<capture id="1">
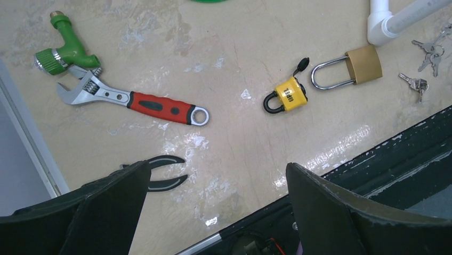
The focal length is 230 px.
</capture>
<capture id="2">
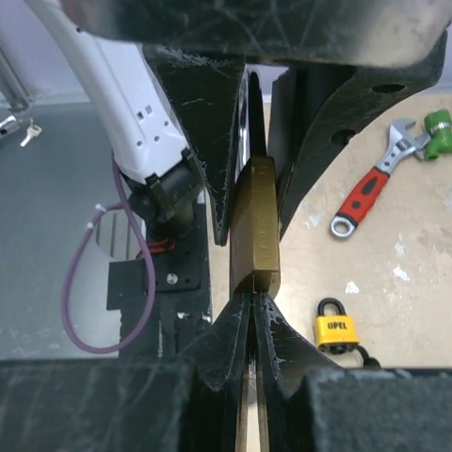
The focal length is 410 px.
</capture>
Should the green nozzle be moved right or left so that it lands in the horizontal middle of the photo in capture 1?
right

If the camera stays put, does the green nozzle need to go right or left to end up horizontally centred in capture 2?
left

